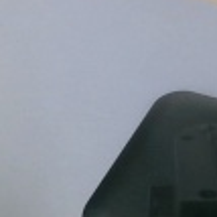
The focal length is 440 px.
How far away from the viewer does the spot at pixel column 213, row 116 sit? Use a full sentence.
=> The camera's distance to the spot at pixel column 213, row 116 comes out to 12.8cm.
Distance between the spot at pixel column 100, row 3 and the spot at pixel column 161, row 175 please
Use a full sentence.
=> From the spot at pixel column 100, row 3 to the spot at pixel column 161, row 175 it is 20.9cm.
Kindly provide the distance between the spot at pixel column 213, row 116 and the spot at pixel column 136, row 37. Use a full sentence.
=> A string stretched from the spot at pixel column 213, row 116 to the spot at pixel column 136, row 37 would measure 14.2cm.
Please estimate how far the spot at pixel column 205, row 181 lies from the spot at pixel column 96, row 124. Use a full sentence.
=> From the spot at pixel column 205, row 181 to the spot at pixel column 96, row 124 it is 13.7cm.
